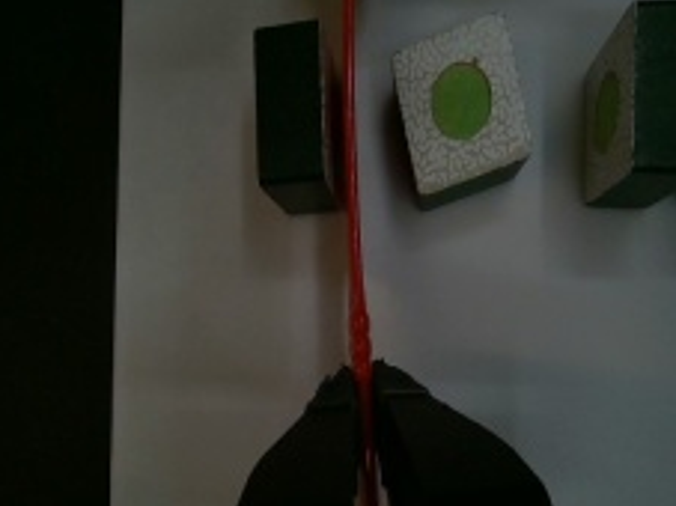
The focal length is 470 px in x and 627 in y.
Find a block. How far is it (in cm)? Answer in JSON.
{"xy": [460, 99], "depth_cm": 11.8}
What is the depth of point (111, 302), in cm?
14.9
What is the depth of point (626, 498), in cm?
13.4
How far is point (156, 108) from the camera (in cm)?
14.8
